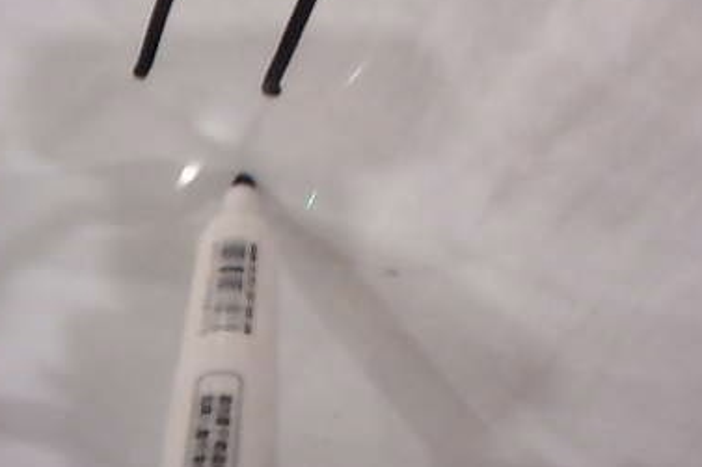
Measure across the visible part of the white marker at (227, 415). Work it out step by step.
Actual span ≈ 1.4 cm
Edges: (171, 413), (275, 417)
Span in the image = sqrt((275 - 171)^2 + (417 - 413)^2) = 104 px
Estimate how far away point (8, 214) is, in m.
0.190
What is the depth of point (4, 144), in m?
0.180
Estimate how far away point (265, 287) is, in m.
0.139
